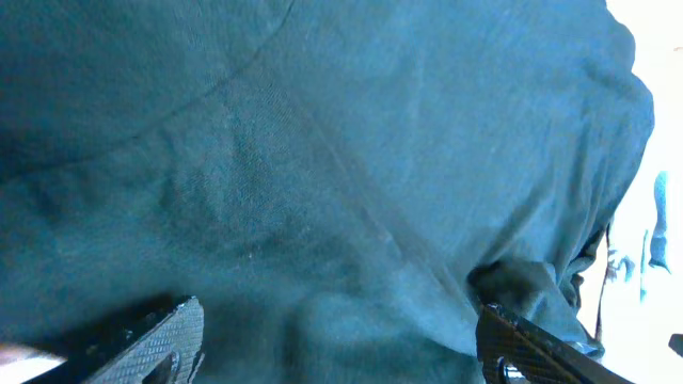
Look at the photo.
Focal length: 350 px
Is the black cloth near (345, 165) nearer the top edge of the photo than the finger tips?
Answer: Yes
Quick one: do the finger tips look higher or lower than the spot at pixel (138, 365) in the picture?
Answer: Higher
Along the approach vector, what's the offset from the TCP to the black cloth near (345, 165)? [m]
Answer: Roughly 0.074 m
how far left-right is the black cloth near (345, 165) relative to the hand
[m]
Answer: 0.002 m right
